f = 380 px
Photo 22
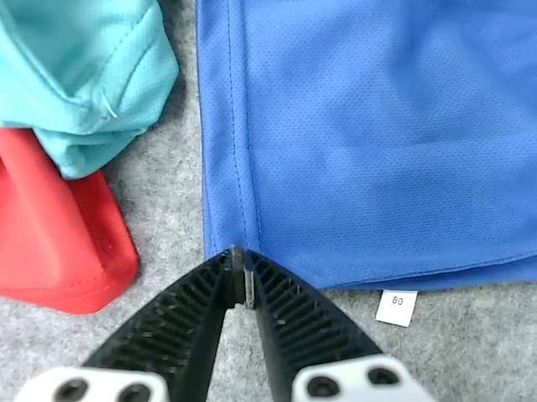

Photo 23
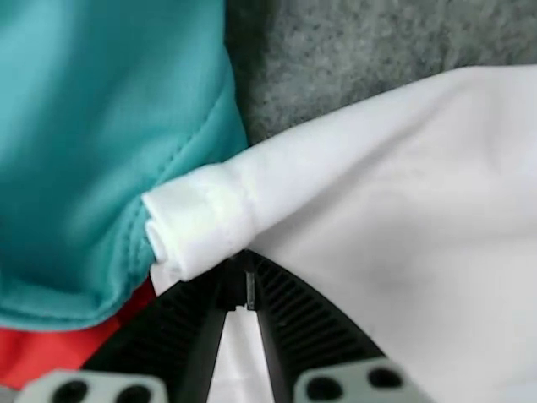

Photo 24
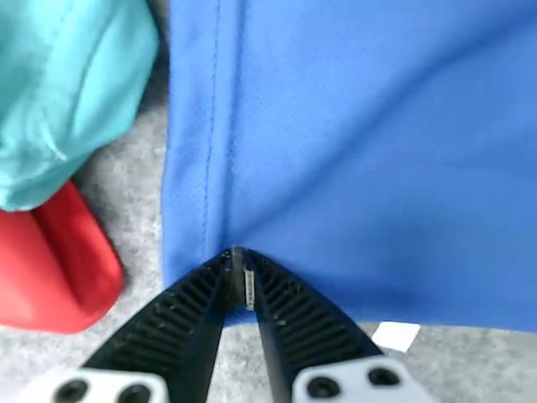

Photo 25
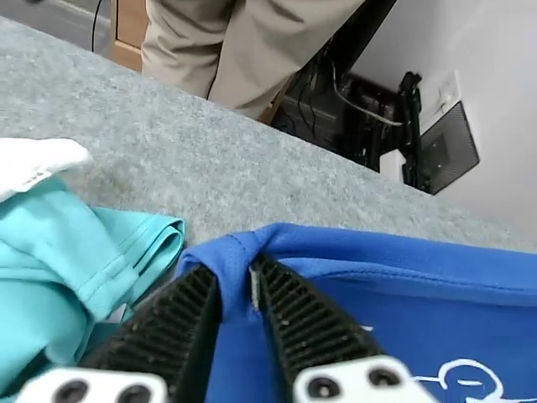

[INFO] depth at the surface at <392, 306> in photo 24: 5.2 inches
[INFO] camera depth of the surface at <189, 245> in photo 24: 4.9 inches
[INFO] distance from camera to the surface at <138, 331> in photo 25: 3.5 inches
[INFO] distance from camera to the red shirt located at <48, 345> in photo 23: 4.3 inches
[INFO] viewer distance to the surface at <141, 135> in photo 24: 4.7 inches
